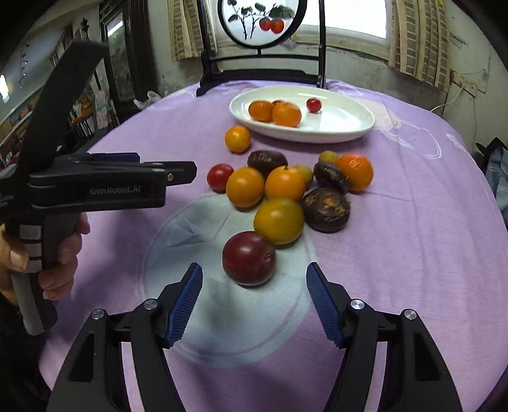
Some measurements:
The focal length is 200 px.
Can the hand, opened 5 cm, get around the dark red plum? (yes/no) yes
